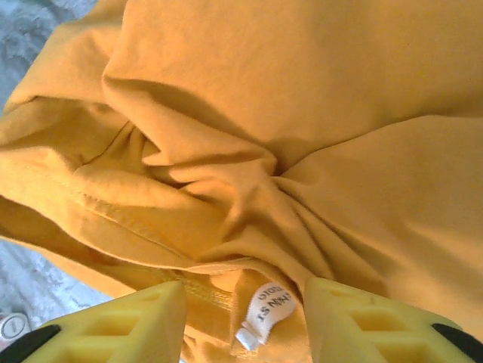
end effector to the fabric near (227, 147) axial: 0.065 meters
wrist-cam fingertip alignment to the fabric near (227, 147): left: 0.008 meters / up: 0.026 meters
